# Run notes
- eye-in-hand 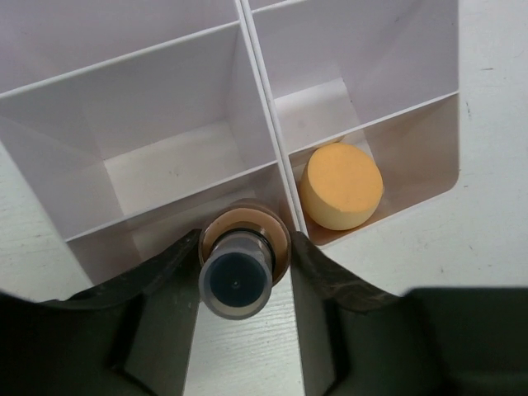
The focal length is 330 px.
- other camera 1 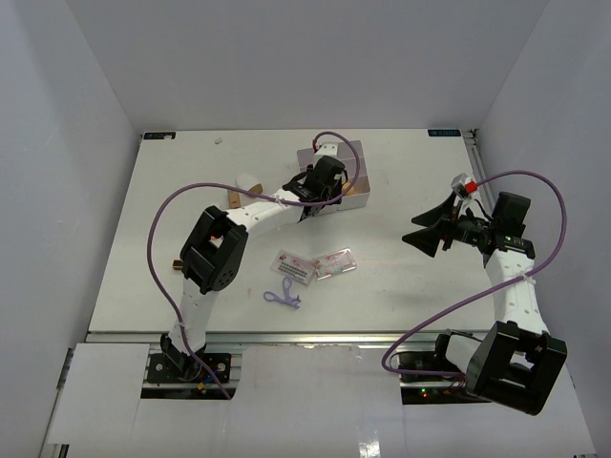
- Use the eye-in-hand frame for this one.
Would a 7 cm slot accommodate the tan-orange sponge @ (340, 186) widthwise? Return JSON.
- {"estimate": true}
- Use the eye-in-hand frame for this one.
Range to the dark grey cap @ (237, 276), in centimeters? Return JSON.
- {"estimate_cm": 11}
